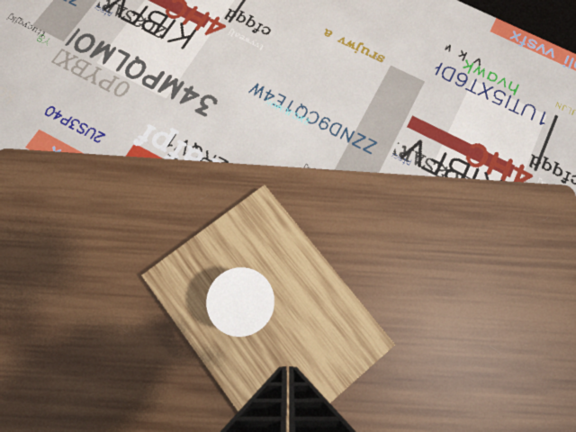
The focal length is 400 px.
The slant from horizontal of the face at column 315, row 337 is 0 deg.
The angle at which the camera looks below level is 76 deg.
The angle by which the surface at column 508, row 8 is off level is 90 deg.
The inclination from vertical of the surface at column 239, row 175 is 90 deg.
